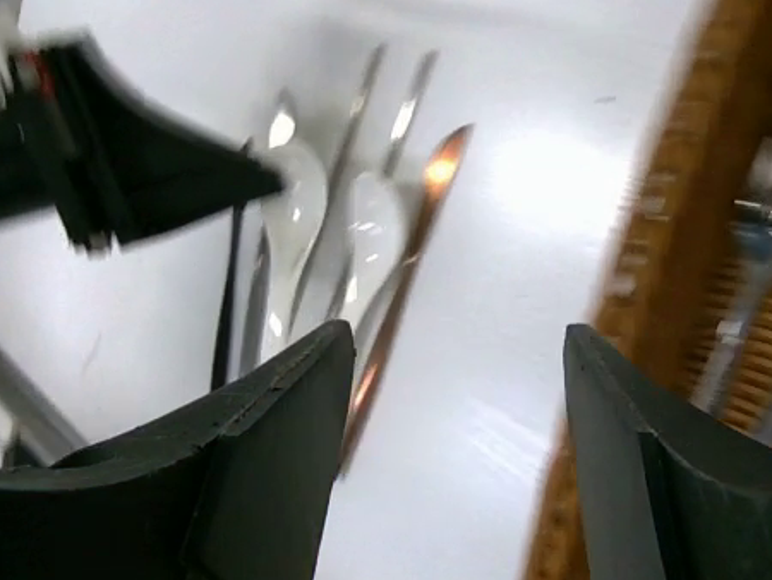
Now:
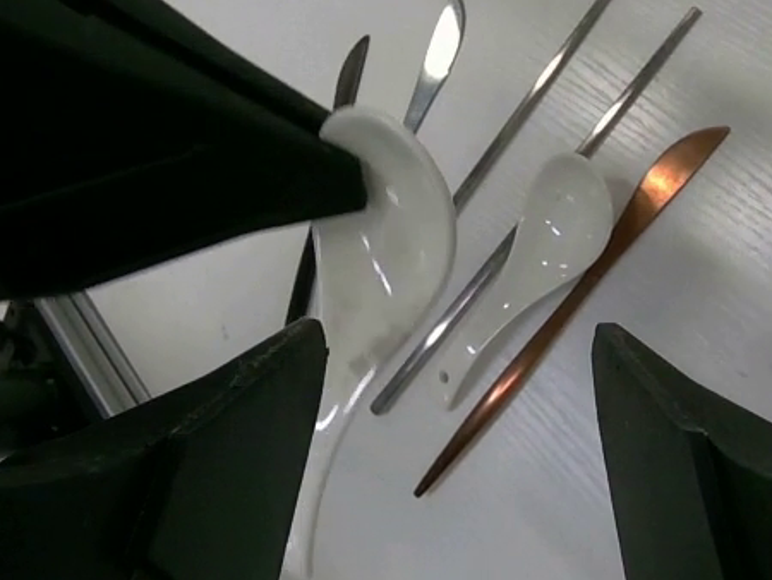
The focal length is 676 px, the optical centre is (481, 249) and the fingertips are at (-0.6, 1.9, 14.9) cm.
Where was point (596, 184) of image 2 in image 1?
[391, 191]
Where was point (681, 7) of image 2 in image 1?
[423, 51]
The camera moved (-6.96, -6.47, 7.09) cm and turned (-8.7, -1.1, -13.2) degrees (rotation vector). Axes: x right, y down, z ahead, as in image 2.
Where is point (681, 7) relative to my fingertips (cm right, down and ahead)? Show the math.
Same point in image 1: (423, 51)
Lens distortion: small
Without the rotation = (423, 51) rotated by (8.7, 1.1, 13.2) degrees = (495, -73)
Parallax in x = 495 - 681 = -186 px
Pixels from centre = 495 - 481 = 14 px
Depth = (focal length × move right - pixels from centre × move ahead) / parallax = (676 × (-6.96) - 14 × 7.09) / (-186) = (-4704.96 - 99.26) / (-186) = -4804.22 / (-186) = 25.8 cm
Right of the camera = (x - centre x) × depth / focal length = (681 - 481) × 25.8 / 676 = 7.6 cm
Down from the camera = (y - centre y) × depth / focal length = (7 - 249) × 25.8 / 676 = -9.2 cm
From the fingertips = (right, down, depth) - fingertips = (7.6, -9.2, 25.8) - (-0.6, 1.9, 14.9) = (8.2, -11.1, 10.9) cm
Would closing now pinch that exact spot? no
